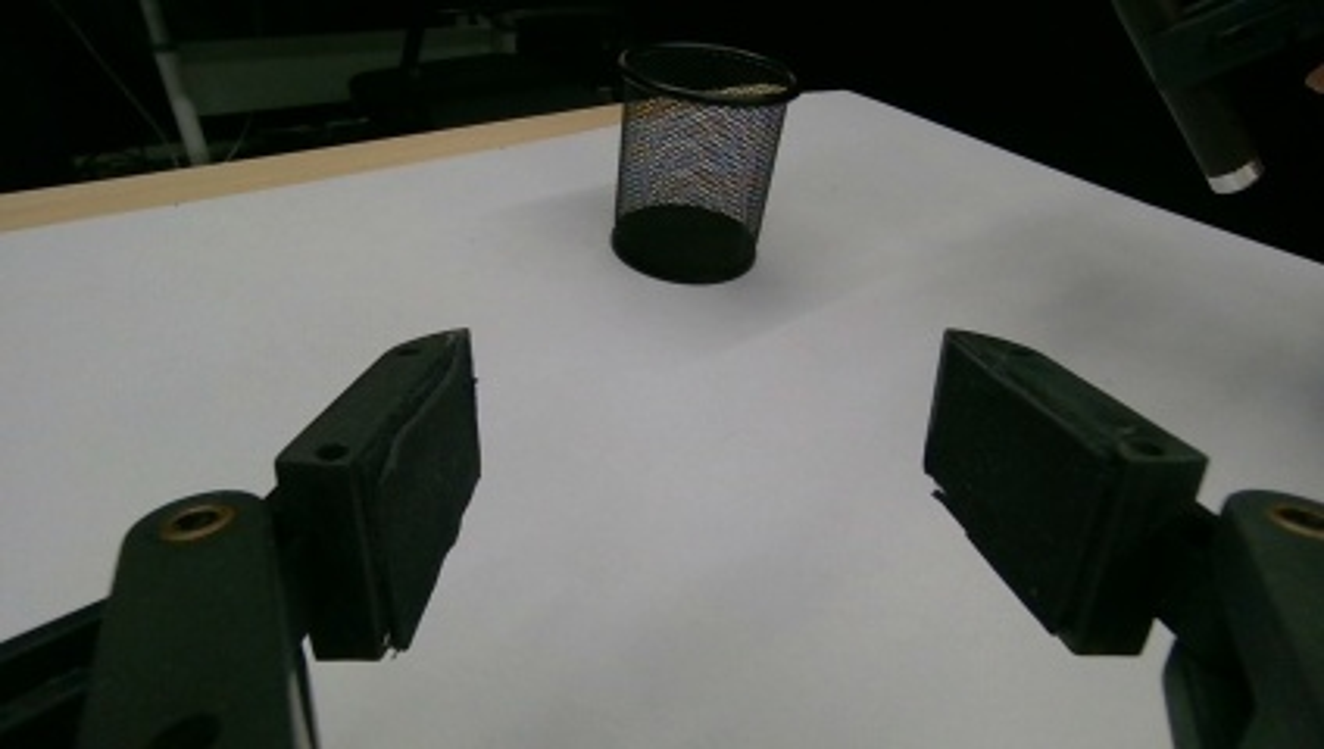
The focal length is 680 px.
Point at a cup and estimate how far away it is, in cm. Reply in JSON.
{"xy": [688, 173], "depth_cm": 32.4}
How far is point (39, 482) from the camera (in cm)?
22.0
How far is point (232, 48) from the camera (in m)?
1.374
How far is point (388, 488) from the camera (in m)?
0.074
